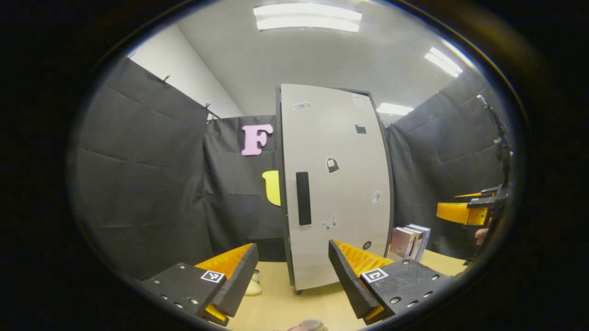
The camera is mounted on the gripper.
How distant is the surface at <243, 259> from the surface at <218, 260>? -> about 2.0cm
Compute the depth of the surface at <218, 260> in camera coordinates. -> about 7.8cm
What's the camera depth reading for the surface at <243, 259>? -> about 8.8cm
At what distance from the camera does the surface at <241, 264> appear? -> about 8.1cm
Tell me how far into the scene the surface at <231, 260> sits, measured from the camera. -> about 8.3cm
